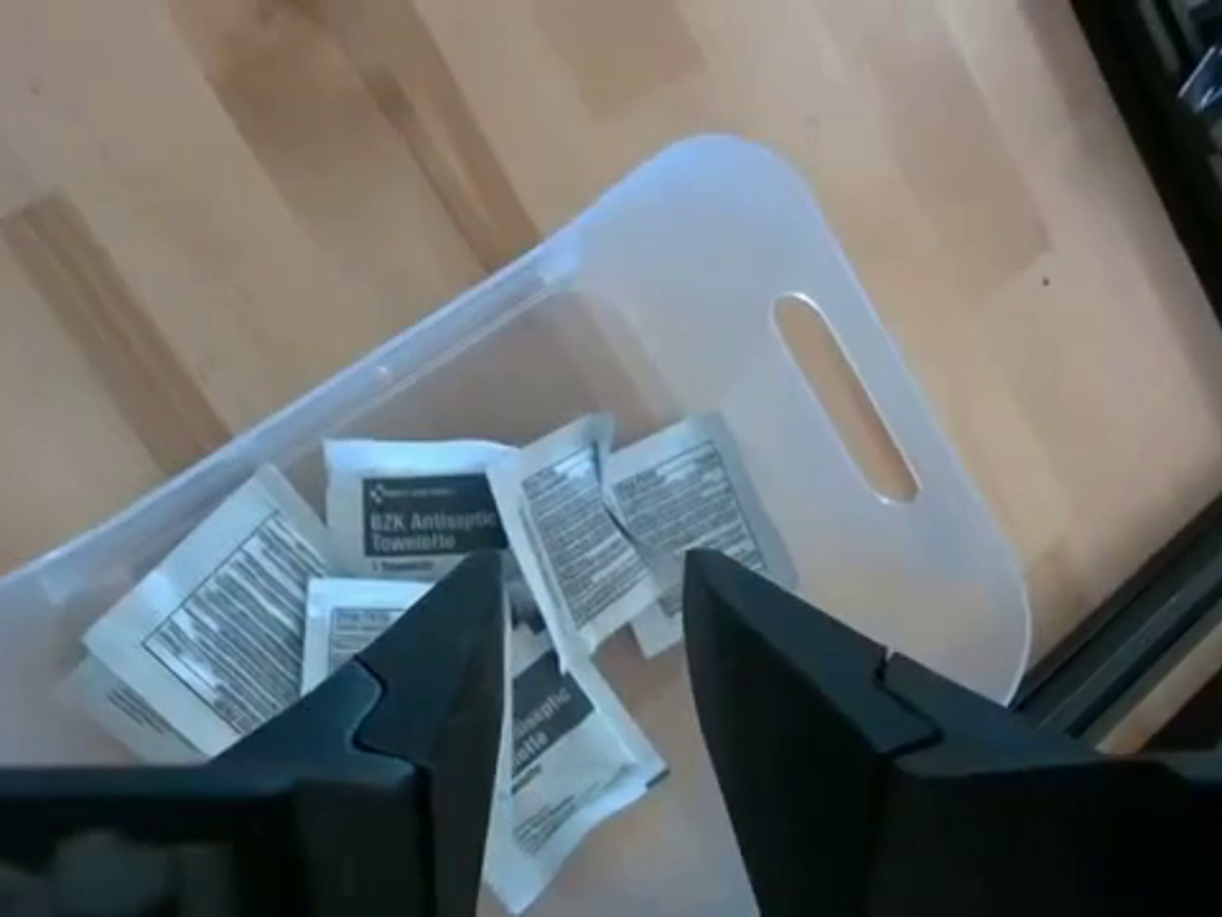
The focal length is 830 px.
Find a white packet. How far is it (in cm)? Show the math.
Location: (199, 638)
Edges: (152, 704), (328, 534)
Size in the image = √((328 - 152)² + (704 - 534)²) = 245 px
True size ≈ 5.3 cm
Depth = focal length · true size / size in the image = 830 · 5.3 / 245 = 18.0 cm
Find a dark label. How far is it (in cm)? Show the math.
Location: (426, 513)
Edges: (432, 478), (435, 554)
Size in the image = √((435 - 432)² + (554 - 478)²) = 76 px
True size ≈ 1.9 cm
Depth = focal length · true size / size in the image = 830 · 1.9 / 76 = 20.8 cm
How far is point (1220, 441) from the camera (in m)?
0.307
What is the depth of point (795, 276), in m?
0.179
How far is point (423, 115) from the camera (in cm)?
22.6
